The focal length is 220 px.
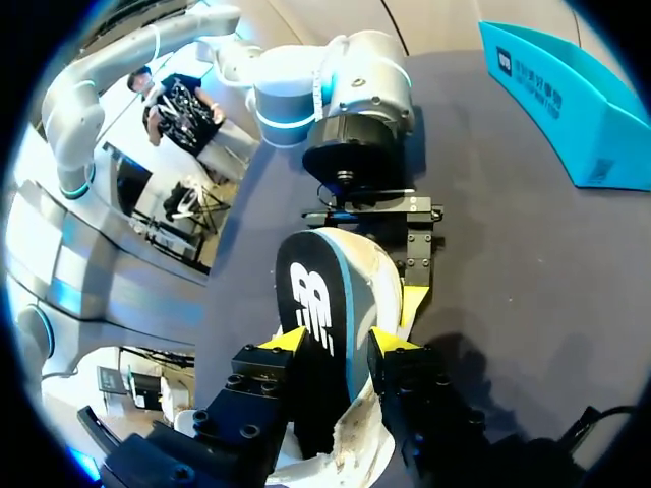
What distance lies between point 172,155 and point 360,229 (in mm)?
2950

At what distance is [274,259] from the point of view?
31.2cm

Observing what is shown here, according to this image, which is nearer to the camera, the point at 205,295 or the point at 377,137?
the point at 377,137

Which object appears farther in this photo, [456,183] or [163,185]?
[163,185]

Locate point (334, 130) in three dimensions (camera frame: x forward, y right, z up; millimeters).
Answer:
(123, -4, 77)

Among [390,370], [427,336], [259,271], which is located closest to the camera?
[390,370]

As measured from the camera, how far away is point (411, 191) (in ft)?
0.540

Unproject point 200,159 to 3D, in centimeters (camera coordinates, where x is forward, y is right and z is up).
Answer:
(122.5, -101.8, 66.5)

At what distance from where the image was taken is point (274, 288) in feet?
0.952

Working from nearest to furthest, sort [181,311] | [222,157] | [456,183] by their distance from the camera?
[456,183] < [181,311] < [222,157]

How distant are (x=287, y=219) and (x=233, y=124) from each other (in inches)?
55.43

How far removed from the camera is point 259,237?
351mm

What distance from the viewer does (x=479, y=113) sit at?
0.246 metres

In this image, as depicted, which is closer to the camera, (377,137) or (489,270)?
(377,137)

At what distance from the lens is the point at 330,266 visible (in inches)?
4.33

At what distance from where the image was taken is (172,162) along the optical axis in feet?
6.346

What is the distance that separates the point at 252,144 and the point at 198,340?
4.765 ft

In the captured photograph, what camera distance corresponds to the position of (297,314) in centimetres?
11.9

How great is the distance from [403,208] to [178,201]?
92.98 inches

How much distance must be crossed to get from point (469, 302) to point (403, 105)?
20.3 centimetres

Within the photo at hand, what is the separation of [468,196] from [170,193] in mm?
2986

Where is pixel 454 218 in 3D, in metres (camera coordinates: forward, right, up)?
(0.212, 0.127, 0.035)

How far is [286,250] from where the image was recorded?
0.126 meters
